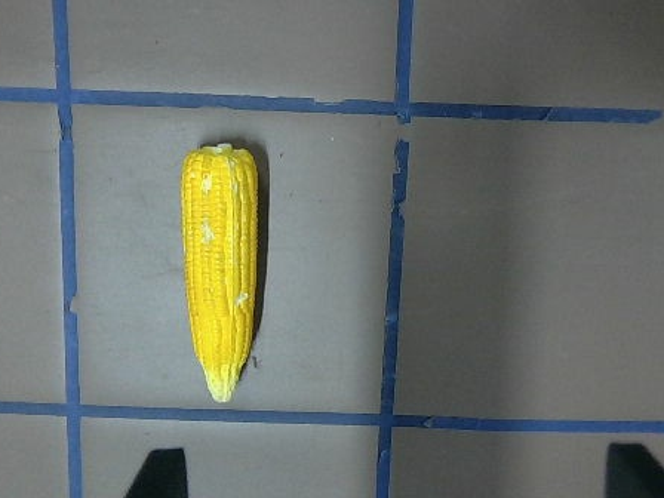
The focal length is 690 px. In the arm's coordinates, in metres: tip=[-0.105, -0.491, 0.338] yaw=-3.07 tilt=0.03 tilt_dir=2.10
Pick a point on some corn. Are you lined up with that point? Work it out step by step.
Corn: pixel (220, 175)
Going straight down, the gripper lands at: (351, 228)
Gap right in the image ≈ -0.085 m
Gap up in the image ≈ 0.045 m
Image right, in the arm's axes = (cos(yaw), sin(yaw)) = (cos(-3.07), sin(-3.07)) = (-0.997, -0.072)
Image up, in the arm's axes = (-sin(yaw), cos(yaw)) = (0.072, -0.997)
Move = gap right × image right + gap up × image up = -0.085 × (-0.997, -0.072) + 0.045 × (0.072, -0.997) = (0.088, -0.039) m
New position = tip + move = (-0.105, -0.491) + (0.088, -0.039) = (-0.017, -0.530) m
Length of the move = √(0.088² + (-0.039)²) = 0.096 m
Lined up (within 0.02 m)? 0.096 ≥ 0.02, so no
